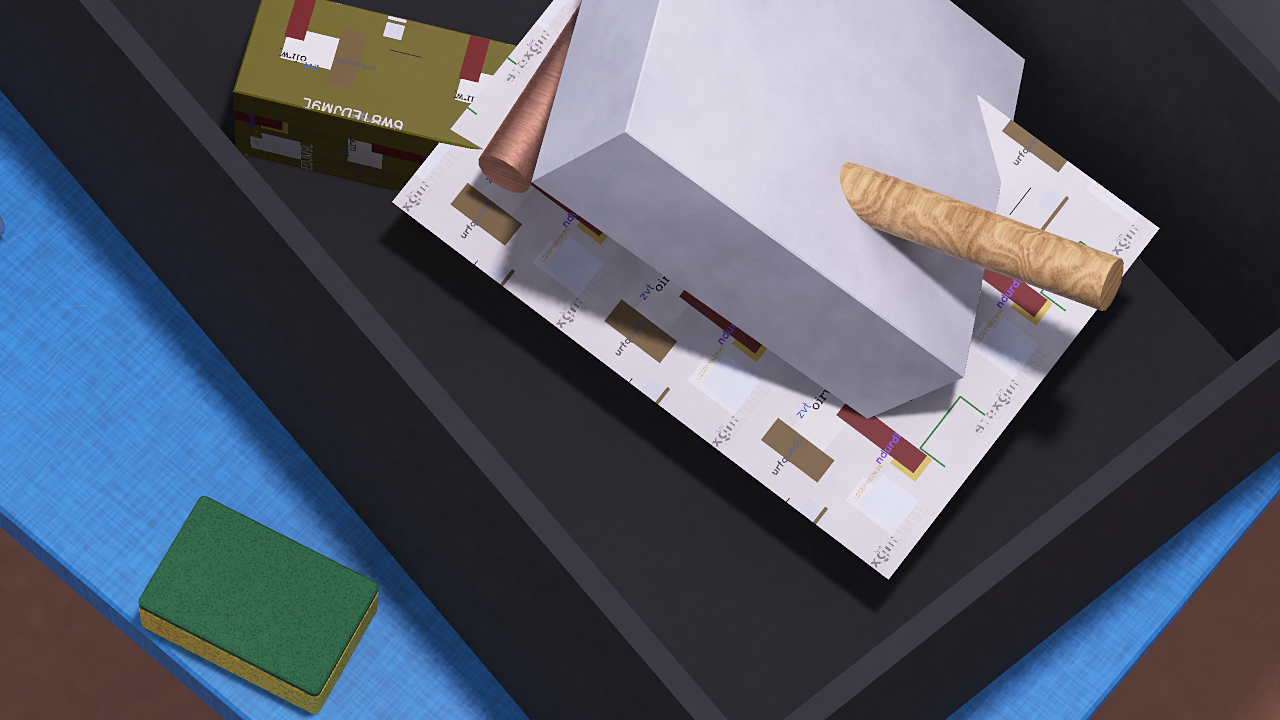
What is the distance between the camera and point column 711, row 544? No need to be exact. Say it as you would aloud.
one hundred eighty-three centimetres
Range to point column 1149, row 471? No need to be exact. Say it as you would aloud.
one hundred sixty-four centimetres
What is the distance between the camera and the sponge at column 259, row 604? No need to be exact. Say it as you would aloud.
one hundred seventy-six centimetres
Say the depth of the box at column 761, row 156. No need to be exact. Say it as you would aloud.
one hundred seventy centimetres
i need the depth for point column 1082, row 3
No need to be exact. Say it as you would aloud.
one hundred seventy-nine centimetres
